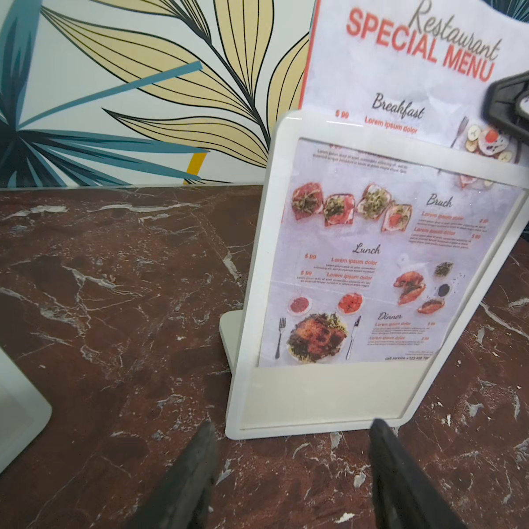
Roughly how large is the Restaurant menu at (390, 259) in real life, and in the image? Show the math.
Real span ~ 13.2 cm
Edge pixels: (368, 361), (411, 163)
Apparent span = sqrt((411 - 368)**2 + (361 - 163)**2) = 203 px
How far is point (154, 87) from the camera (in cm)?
37.3
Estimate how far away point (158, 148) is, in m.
0.421
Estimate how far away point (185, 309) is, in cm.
29.8
